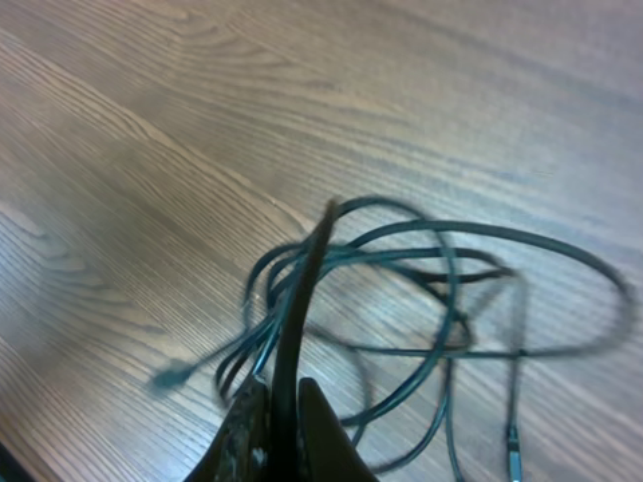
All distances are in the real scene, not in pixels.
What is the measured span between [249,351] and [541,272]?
0.25 meters

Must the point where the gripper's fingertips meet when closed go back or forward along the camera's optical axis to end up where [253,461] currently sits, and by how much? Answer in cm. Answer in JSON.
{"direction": "back", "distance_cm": 3.4}

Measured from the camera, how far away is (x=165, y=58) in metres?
0.45

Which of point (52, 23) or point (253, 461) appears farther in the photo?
point (52, 23)

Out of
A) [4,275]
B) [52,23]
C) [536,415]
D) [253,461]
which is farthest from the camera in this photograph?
[52,23]

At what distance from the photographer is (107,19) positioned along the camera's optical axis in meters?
0.48

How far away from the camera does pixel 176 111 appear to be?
0.44m

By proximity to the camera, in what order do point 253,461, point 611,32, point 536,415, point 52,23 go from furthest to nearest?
1. point 52,23
2. point 611,32
3. point 536,415
4. point 253,461

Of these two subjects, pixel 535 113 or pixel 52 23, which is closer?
pixel 535 113

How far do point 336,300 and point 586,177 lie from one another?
220mm

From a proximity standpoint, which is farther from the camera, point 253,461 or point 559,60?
point 559,60

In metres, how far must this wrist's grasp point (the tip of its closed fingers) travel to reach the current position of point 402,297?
0.28

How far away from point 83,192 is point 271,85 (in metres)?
0.23

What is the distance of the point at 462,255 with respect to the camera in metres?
0.36

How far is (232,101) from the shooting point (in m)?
0.43

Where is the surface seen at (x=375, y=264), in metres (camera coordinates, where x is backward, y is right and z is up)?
(-0.377, 0.046, -0.020)

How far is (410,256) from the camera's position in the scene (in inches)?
14.63

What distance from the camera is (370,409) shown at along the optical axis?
14.25 inches

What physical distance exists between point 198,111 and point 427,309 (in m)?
0.29

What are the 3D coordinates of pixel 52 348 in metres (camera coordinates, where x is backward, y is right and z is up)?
(-0.434, -0.281, -0.113)

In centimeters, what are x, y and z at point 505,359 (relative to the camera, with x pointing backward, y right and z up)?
(-34.6, 14.2, -9.2)

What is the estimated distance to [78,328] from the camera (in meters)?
0.43

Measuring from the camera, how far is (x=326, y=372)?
37.3 cm

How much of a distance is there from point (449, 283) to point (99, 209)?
0.35 metres

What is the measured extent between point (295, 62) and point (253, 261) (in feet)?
0.65

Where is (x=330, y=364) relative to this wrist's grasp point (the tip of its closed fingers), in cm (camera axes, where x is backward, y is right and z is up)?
(-27.9, 1.4, -7.2)

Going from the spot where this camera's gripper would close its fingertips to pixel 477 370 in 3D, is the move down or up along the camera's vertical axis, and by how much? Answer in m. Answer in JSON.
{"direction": "down", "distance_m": 0.067}
